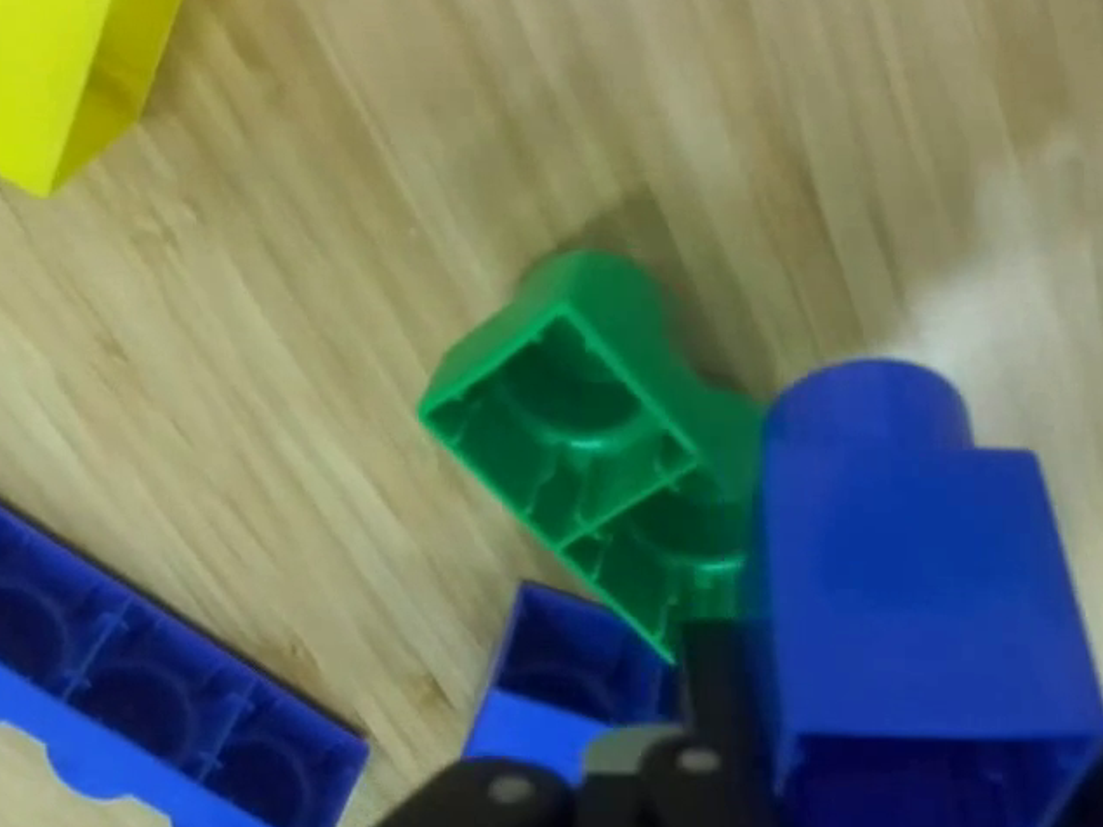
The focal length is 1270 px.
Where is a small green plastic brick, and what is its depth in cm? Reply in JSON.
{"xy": [598, 436], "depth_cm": 20.7}
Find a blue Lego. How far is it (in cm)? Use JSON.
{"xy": [582, 680], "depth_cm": 25.4}
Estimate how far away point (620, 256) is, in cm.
21.2
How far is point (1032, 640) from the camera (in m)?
0.136
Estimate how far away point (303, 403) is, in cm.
24.3
